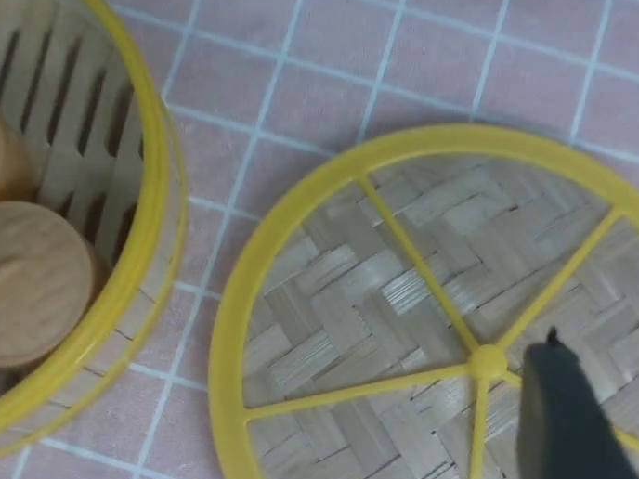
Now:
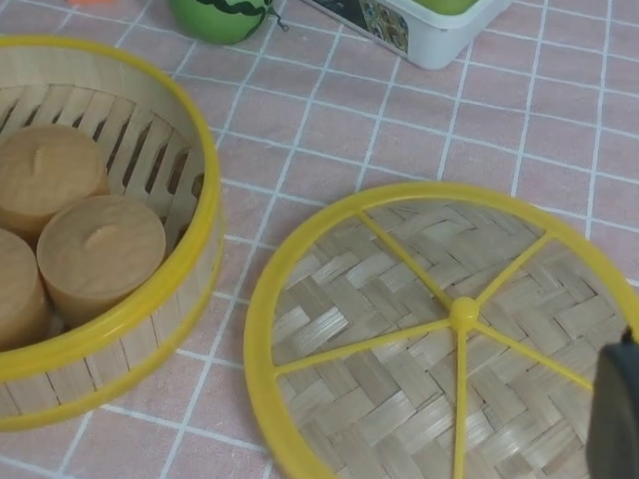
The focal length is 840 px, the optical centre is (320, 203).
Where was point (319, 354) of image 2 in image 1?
[300, 397]
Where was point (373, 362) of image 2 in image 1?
[368, 415]
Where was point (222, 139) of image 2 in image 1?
[184, 47]
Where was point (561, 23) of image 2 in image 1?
out of view
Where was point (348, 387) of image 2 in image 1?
[335, 446]
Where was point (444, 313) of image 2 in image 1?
[462, 353]
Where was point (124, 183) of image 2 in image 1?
[49, 138]
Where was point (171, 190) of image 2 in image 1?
[112, 150]
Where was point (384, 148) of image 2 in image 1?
[405, 58]
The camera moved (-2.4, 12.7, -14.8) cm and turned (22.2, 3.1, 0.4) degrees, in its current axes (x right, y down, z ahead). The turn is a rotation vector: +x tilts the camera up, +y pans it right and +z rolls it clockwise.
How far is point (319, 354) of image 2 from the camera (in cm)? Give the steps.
In image 1: (300, 397)
Lens distortion: small
Without the rotation = (300, 397) rotated by (-22.2, -3.1, -0.4) degrees = (248, 797)
Parallax in y = 797 - 354 = 443 px
Pixels from centre = 797 - 203 = 594 px
Depth = (focal length · move down - pixels from centre · move ahead) / parallax = (840 · 12.7 - 594 · (-14.8)) / 443 = (10668 - (-8791.2)) / 443 = 19459.2 / 443 = 43.9 cm
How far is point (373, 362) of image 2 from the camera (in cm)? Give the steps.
In image 1: (368, 415)
Lens distortion: small
Without the rotation = (368, 415) rotated by (-22.2, -3.1, -0.4) degrees = (330, 820)
Parallax in y = 820 - 362 = 458 px
Pixels from centre = 820 - 203 = 617 px
Depth = (focal length · move down - pixels from centre · move ahead) / parallax = (840 · 12.7 - 617 · (-14.8)) / 458 = (10668 - (-9131.6)) / 458 = 19799.6 / 458 = 43.2 cm
